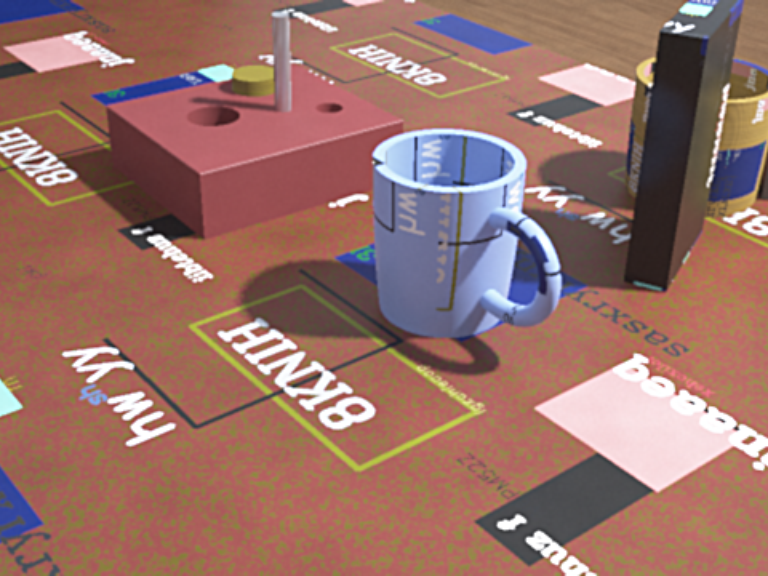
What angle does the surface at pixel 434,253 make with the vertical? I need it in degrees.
2

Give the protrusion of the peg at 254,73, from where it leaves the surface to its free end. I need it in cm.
1

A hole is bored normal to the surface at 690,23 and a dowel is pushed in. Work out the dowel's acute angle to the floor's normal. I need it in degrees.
0

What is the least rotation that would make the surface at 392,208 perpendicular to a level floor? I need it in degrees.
1

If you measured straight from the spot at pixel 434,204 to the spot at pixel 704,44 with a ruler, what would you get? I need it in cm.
15

